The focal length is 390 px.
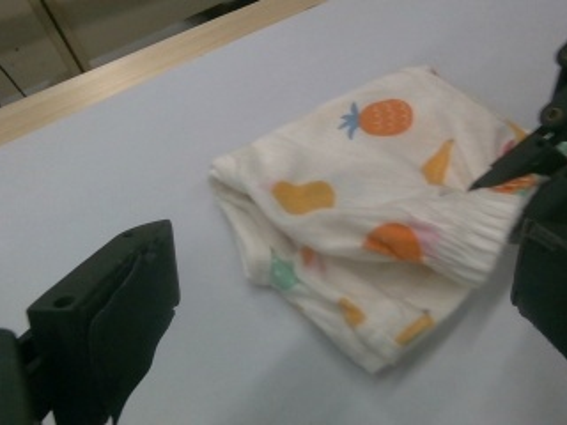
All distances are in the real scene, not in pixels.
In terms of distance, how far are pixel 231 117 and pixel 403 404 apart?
18.9cm

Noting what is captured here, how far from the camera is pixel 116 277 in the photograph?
7.2 cm

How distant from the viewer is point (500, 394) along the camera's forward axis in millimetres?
127

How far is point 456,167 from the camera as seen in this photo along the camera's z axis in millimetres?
175

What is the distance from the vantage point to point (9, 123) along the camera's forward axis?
1.034ft

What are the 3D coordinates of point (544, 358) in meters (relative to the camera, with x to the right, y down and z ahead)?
(0.094, 0.052, 0.132)

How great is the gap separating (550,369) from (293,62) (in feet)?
0.800

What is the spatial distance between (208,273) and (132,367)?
0.322 feet

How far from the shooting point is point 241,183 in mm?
174

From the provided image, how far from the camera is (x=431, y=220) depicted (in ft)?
0.459

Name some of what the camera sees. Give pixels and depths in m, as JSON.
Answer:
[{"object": "fruit-print cloth", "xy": [372, 220], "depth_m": 0.144}]

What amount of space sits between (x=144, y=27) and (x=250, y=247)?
1.407 metres

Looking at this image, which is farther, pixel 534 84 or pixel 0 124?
pixel 0 124

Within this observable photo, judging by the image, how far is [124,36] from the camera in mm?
1306

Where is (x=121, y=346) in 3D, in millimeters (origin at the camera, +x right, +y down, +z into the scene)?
(-30, 25, 72)

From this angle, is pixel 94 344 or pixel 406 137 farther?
pixel 406 137

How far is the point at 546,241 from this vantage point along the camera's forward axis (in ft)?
0.254
